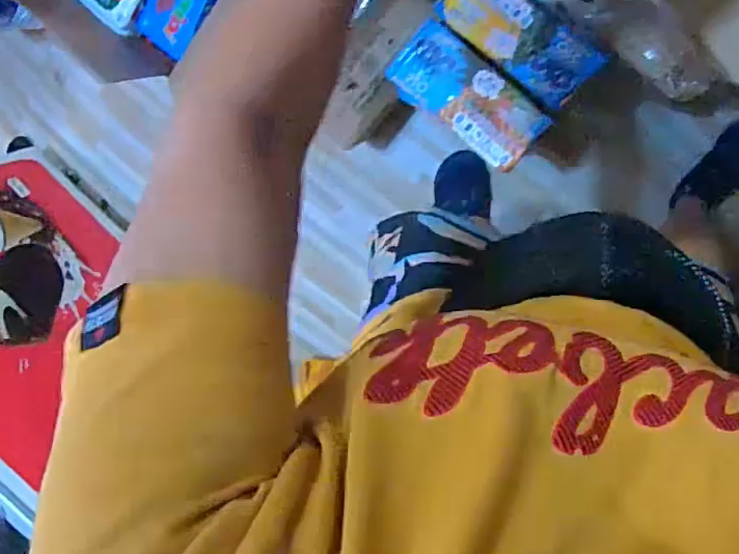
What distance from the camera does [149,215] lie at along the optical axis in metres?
0.245

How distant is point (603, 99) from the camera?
112.2 cm

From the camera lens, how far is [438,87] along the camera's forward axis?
0.862 m

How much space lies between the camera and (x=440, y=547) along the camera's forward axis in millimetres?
177

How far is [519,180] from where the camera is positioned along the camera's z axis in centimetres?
120.7

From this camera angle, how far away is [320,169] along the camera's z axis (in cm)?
130.8

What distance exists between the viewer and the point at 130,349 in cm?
19.5
